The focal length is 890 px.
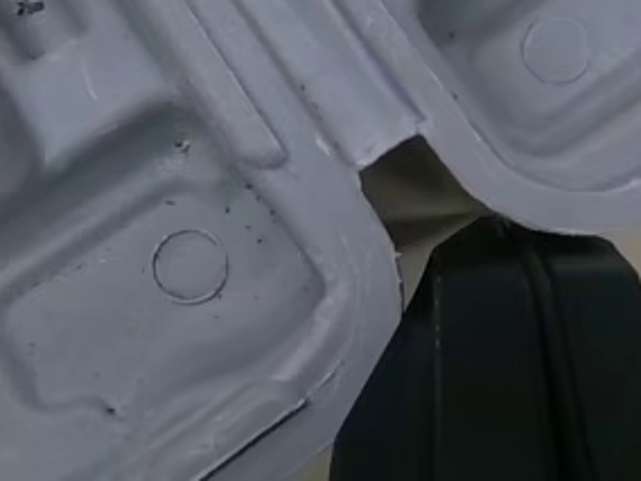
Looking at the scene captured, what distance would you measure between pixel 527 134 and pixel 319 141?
0.02 metres

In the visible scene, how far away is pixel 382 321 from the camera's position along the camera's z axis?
0.09 meters

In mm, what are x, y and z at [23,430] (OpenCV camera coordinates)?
(-31, 20, 99)

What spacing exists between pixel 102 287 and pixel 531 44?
53 mm

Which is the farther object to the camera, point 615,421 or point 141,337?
point 141,337

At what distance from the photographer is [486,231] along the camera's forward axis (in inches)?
3.40

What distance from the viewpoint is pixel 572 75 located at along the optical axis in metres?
0.09

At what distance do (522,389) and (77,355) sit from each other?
5.3 cm

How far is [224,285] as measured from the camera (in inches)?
3.80

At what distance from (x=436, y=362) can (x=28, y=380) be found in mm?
50

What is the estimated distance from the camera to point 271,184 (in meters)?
0.09

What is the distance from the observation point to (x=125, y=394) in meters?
0.10

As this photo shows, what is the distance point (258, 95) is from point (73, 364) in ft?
0.12

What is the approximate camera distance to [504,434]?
0.06 metres

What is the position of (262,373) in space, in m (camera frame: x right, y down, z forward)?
(-0.005, 0.013, 0.091)

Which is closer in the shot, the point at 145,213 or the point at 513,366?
the point at 513,366

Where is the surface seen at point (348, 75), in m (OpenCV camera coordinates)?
(0.003, -0.016, 0.085)

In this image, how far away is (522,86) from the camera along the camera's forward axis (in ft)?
0.31

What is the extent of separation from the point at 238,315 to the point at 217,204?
12 millimetres

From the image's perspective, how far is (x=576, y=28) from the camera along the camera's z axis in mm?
93

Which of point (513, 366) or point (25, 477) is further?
point (25, 477)
